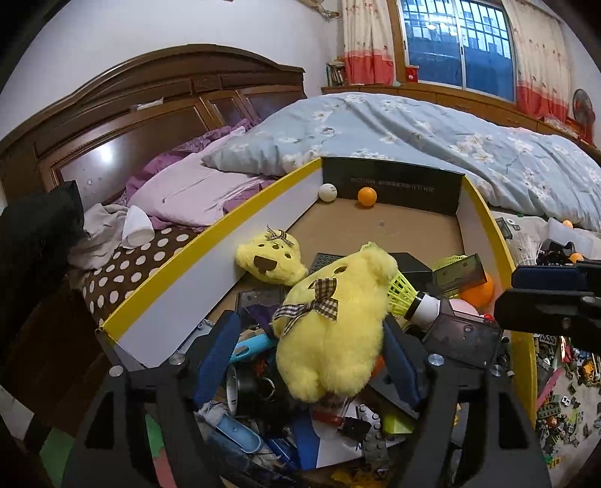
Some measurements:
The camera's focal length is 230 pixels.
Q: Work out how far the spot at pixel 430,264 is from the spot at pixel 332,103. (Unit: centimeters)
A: 74.9 centimetres
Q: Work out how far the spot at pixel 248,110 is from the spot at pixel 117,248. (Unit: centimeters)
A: 97.5 centimetres
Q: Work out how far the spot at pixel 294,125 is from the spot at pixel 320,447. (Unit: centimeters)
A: 83.7 centimetres
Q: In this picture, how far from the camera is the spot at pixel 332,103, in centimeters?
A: 75.1 centimetres
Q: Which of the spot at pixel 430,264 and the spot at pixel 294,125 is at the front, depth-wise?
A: the spot at pixel 430,264
